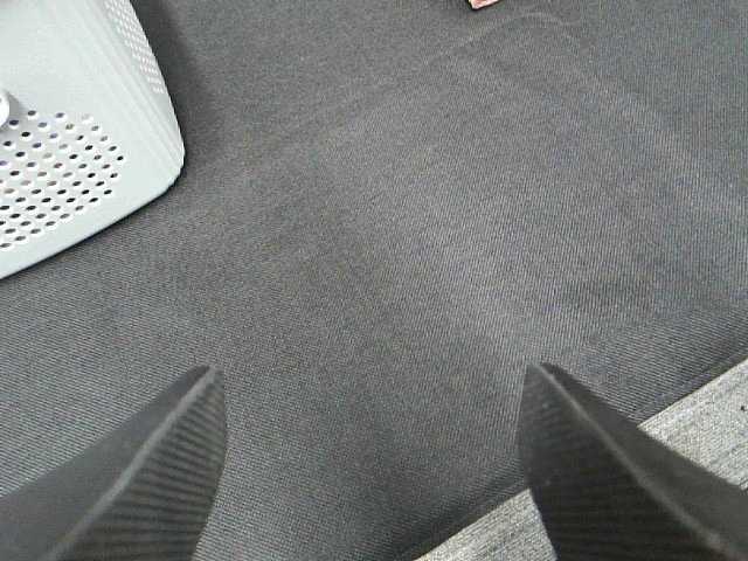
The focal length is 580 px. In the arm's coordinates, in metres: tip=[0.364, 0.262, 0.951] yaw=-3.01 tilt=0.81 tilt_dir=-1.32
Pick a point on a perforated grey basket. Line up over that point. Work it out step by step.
Perforated grey basket: at (70, 140)
Where the gripper would land: (412, 482)
Offset right in the image ≈ -0.193 m
Offset up in the image ≈ 0.184 m
Image right, in the arm's axes = (cos(yaw), sin(yaw)) = (cos(-3.01), sin(-3.01)) = (-0.991, -0.131)
Image up, in the arm's axes = (-sin(yaw), cos(yaw)) = (0.131, -0.991)
Move = offset right × image right + offset up × image up = -0.193 × (-0.991, -0.131) + 0.184 × (0.131, -0.991) = (0.215, -0.157) m
Target = tip + move = (0.364, 0.262) + (0.215, -0.157) = (0.579, 0.105) m
Length of the move = √(0.215² + (-0.157)²) = 0.266 m
Lined up already (within 0.02 m)? 0.266 ≥ 0.02, so no
